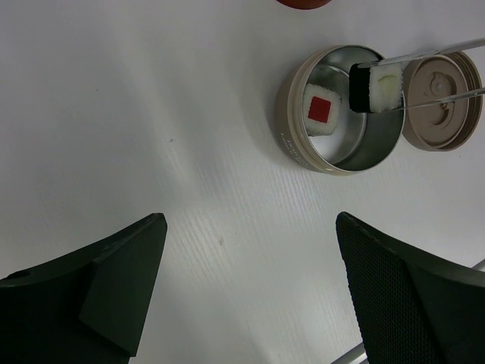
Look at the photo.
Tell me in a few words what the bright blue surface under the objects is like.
It's white or pale grey, not blue.
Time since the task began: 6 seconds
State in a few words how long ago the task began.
6 seconds ago
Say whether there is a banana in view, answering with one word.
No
left or right of the gripper, the brown lid at (447, 114)?
Right
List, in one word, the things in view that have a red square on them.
Block
In the approach direction, what's the distance between the fingertips and the brown lid at (447, 114)?
208 millimeters
Tell me whether the jaws would still fall short of the beige lunch tin at (292, 144) once pushed 64 millimeters along their axis. Return a boolean.
True
How far left/right must the TCP travel to sit in line with the beige lunch tin at (292, 144)?
39 millimeters right
